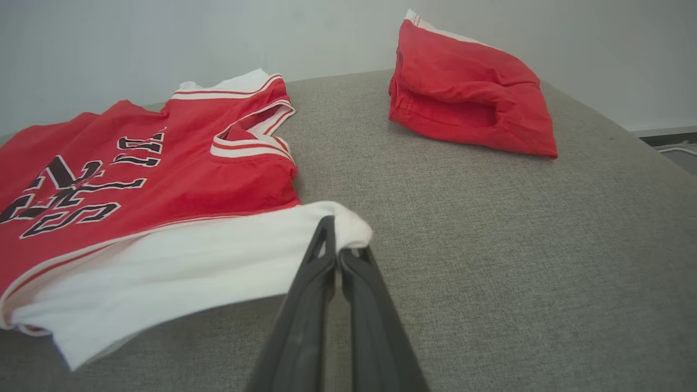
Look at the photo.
Determine the distance from the point at column 291, row 75 to the point at column 474, row 343. [cm] Format: JSON

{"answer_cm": 61.2}

Determine the distance from the point at column 575, row 138 to the point at column 374, row 142. [cm] Format: JSON

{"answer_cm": 18.2}

Determine the distance from the point at column 541, row 212 to the point at column 529, row 81. [cm] Format: JSON

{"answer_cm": 15.2}

Is the point at column 374, row 142 further away from the camera than the point at column 501, row 313? Format: JSON

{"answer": true}

I'd like the distance from the camera to the point at column 529, row 81. [cm] Format: JSON

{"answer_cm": 25.9}

Tell me the distance from the viewpoint to the point at column 474, row 343. [cm] Format: JSON

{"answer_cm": 13.9}

Seen from the camera, which is farther off, the point at column 575, row 138 or the point at column 291, row 75? Format: JSON

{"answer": "point at column 291, row 75"}

